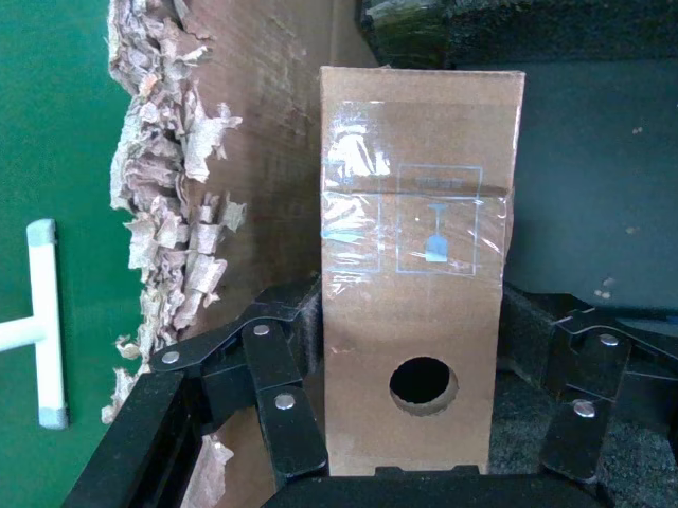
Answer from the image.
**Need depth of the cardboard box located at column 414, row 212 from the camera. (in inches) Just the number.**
5.4

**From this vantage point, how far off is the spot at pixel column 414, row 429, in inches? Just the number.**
5.7

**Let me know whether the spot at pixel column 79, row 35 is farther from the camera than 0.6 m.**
nope

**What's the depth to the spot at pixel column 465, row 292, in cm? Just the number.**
13.7

